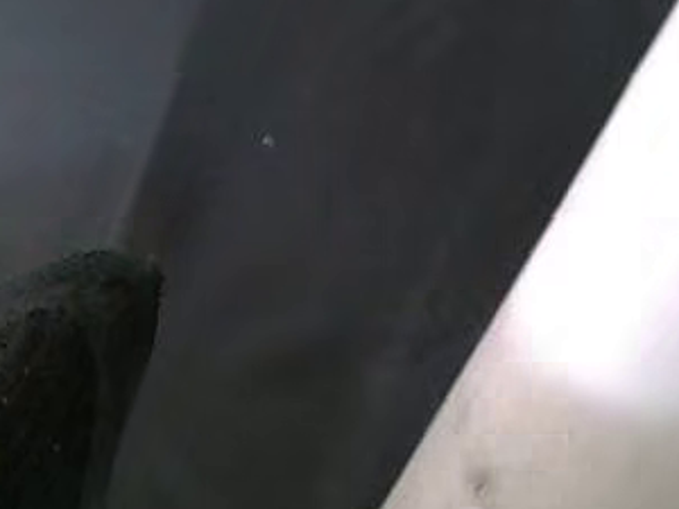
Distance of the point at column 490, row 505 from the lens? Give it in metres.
0.074 m.
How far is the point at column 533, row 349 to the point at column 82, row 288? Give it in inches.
1.6 in.
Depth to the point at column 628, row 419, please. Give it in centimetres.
6.8 cm.
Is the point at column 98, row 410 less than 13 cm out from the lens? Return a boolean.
True
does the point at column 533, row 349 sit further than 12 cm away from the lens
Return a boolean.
False
